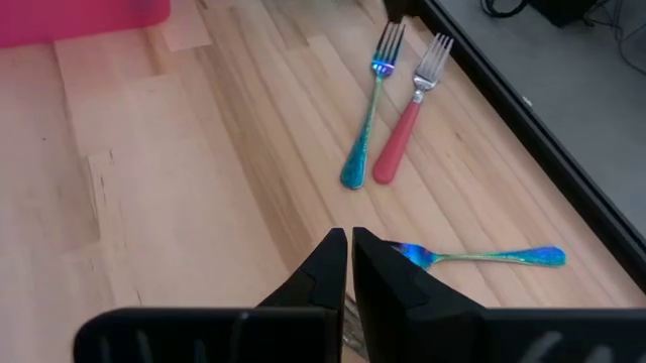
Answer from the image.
* **the blue fork located at (353, 172) left-right relation to gripper:** right
* **closest to fingertips between the red-handled fork located at (429, 69) and the red handle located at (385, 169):** the red handle
* **approach-axis distance from the gripper tips to the blue fork located at (353, 172):** 173 millimetres
